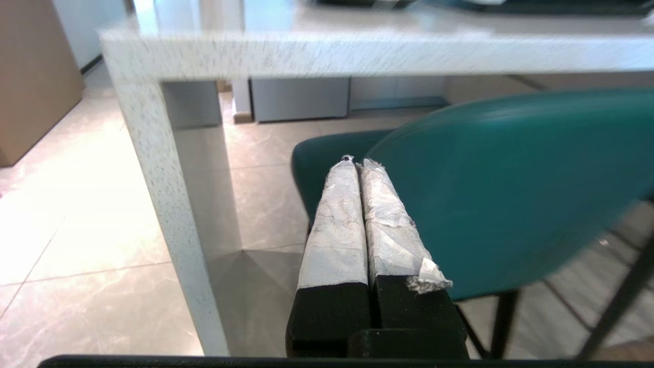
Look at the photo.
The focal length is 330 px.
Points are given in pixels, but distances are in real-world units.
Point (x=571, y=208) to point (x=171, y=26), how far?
About 425 mm.
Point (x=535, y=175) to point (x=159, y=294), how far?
About 1167 mm.
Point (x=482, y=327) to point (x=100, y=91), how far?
About 3063 mm.
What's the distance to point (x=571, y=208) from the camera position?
It's about 331 mm away.
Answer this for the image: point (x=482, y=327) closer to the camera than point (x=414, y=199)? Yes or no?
no
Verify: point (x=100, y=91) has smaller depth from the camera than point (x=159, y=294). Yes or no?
no
